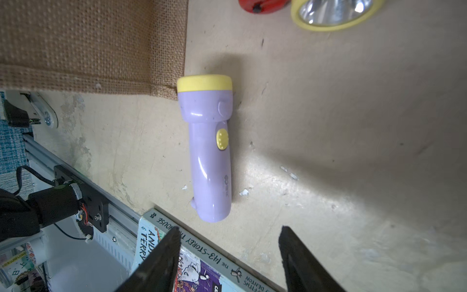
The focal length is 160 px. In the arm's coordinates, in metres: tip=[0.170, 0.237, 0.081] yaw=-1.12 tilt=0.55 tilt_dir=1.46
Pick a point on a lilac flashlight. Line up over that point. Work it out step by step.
Lilac flashlight: pixel (210, 151)
Spot straight below the gripper: (265, 190)
Gap right in the image ≈ -0.038 m
Gap up in the image ≈ 0.038 m
Image right, in the arm's axes = (cos(yaw), sin(yaw)) = (cos(-1.12), sin(-1.12)) = (0.436, -0.900)
Image up, in the arm's axes = (-sin(yaw), cos(yaw)) = (0.900, 0.436)
Move = gap right · image right + gap up · image up = -0.038 · (0.436, -0.900) + 0.038 · (0.900, 0.436) = (0.018, 0.051) m
Target = tip + move = (0.170, 0.237) + (0.018, 0.051) = (0.188, 0.288) m
Distance to move = √(0.018² + 0.051²) = 0.054 m
Lined up to begin with (within 0.02 m)? 0.054 ≥ 0.02, so no
